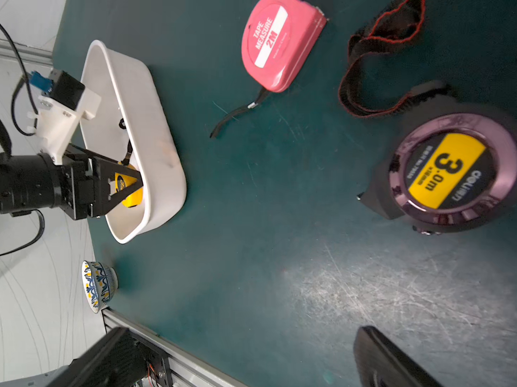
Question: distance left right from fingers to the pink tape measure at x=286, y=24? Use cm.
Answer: It comes to 3 cm right.

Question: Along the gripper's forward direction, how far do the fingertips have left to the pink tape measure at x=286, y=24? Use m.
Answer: That'd be 0.16 m.

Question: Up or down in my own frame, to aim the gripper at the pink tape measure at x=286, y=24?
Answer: The gripper should go up.

